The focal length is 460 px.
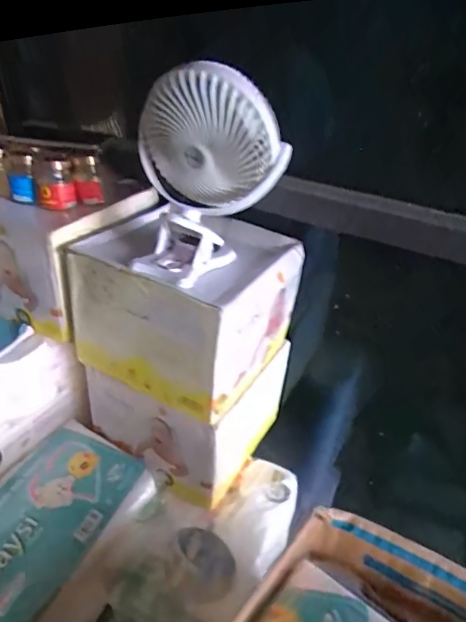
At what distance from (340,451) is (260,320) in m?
0.68

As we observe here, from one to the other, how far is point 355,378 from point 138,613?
0.65 metres

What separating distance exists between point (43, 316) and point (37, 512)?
28.2 centimetres

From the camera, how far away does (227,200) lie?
1.922 feet

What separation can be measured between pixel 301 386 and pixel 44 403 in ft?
1.81

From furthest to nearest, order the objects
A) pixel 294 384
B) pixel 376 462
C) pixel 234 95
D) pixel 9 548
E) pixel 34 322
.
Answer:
pixel 376 462, pixel 294 384, pixel 34 322, pixel 9 548, pixel 234 95

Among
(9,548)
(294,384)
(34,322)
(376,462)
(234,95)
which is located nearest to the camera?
(234,95)

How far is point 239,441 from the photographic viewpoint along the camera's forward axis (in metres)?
0.76

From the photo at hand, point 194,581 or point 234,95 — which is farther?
point 194,581

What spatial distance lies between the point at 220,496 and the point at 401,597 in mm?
302

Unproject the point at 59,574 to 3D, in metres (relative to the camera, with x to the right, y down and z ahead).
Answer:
(-0.237, 0.359, 0.630)

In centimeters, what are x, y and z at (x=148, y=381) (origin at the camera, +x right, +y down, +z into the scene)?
(-12.2, 10.2, 66.6)

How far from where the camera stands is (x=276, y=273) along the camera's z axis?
0.63 m

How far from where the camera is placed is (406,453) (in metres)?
1.19

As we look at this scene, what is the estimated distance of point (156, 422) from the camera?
27.05 inches

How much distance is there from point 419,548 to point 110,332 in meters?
0.46

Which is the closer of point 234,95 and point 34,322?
point 234,95

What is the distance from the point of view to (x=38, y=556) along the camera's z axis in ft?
2.06

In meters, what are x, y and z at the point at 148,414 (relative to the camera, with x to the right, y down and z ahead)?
(-0.129, 0.158, 0.703)

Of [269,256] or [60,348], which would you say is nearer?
[269,256]

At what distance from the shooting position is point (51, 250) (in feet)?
1.98

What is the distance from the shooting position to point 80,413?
2.664ft

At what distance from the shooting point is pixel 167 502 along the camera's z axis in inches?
29.06
